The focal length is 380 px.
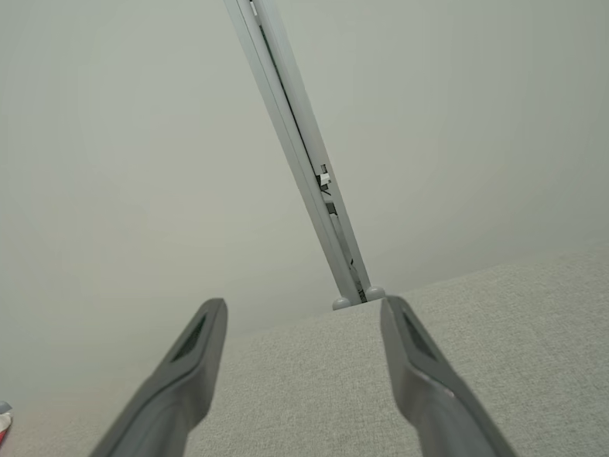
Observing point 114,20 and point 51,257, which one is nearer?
point 114,20

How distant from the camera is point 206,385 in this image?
0.261 ft

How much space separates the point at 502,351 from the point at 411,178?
17.39 inches

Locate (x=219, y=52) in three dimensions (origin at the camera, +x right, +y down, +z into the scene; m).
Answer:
(-0.140, -0.286, 0.659)

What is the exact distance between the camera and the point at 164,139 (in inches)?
27.91

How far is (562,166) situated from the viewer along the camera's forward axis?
0.665 m

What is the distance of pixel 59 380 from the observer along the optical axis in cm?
90.8

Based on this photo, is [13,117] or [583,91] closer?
[583,91]

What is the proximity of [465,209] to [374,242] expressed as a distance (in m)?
0.172

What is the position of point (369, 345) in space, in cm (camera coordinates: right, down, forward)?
(6.5, 11.7, 37.2)

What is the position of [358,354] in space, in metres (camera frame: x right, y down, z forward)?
(0.053, 0.123, 0.363)

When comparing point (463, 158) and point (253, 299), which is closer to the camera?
point (463, 158)

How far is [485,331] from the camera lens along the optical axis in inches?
13.08

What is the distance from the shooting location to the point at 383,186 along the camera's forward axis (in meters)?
0.709

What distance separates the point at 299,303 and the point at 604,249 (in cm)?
52.4

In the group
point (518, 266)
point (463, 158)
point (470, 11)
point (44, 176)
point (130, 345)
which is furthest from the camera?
point (130, 345)

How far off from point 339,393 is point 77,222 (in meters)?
0.687

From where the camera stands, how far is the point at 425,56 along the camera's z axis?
0.638 metres

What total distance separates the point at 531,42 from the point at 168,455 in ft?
2.423

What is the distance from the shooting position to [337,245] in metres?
0.752

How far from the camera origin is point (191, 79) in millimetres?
675

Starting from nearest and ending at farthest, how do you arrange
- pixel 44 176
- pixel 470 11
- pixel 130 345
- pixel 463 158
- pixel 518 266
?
pixel 518 266
pixel 470 11
pixel 463 158
pixel 44 176
pixel 130 345

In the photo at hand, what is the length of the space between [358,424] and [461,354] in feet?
0.352
